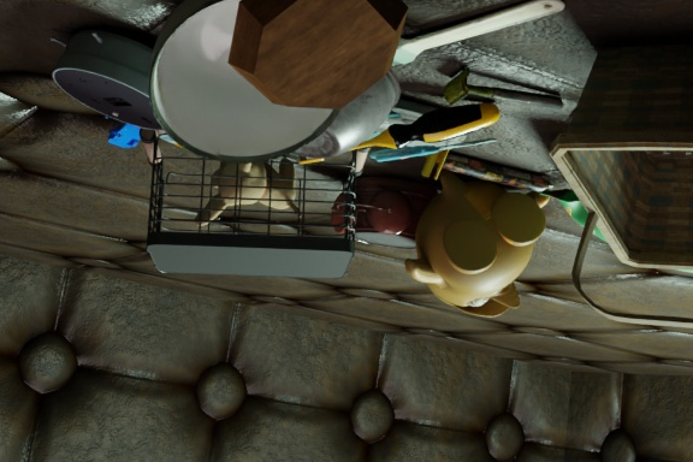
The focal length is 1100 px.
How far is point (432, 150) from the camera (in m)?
1.075
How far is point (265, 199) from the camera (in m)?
1.110
